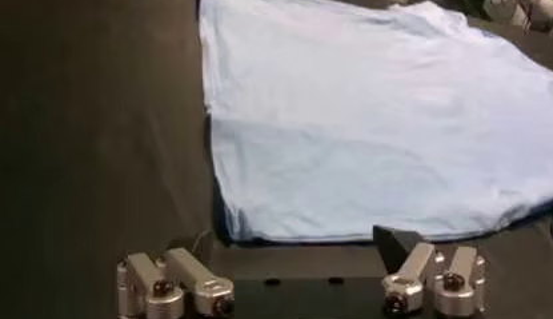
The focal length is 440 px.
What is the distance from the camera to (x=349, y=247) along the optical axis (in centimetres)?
31.3

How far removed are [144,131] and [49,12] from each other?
20.7 centimetres

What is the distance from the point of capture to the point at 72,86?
37.0 cm

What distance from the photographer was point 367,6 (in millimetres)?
678

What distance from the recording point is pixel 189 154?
34.4 cm

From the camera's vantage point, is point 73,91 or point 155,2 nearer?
point 73,91

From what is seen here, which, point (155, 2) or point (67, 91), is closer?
point (67, 91)

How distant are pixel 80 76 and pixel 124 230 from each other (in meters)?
0.172

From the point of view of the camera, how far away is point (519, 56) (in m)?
0.650

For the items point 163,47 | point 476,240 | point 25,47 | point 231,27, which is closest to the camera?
point 476,240

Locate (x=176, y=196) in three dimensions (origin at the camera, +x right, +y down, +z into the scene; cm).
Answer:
(-7.0, 2.6, 30.9)

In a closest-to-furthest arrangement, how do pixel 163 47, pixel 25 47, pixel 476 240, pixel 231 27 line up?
pixel 476 240, pixel 25 47, pixel 163 47, pixel 231 27

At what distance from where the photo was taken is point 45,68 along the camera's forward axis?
37.9cm

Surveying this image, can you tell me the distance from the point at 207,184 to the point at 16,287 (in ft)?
0.436

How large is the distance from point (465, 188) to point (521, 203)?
0.166 ft

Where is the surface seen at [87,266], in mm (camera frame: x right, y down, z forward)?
(-110, 62, 258)

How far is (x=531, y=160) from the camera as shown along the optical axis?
0.449 metres

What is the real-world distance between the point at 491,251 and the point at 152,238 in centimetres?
25.5

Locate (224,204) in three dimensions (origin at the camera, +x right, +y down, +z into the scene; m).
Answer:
(-0.036, 0.031, 0.309)

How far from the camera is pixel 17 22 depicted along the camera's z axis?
42.0cm

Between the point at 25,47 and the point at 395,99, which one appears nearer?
the point at 25,47

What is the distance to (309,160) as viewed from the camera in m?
0.366

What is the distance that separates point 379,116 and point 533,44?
0.468m
